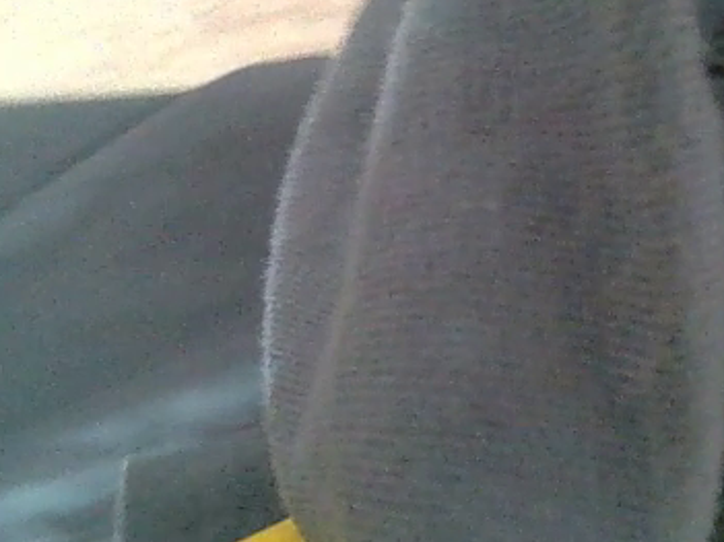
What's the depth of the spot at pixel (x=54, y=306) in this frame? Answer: 26.2 cm
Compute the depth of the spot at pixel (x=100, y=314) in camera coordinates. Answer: 26.2 cm
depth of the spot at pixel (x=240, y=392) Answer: 25.4 cm
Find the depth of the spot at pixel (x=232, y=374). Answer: 25.7 cm
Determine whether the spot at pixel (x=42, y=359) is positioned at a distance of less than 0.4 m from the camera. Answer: yes
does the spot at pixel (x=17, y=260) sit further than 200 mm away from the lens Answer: yes
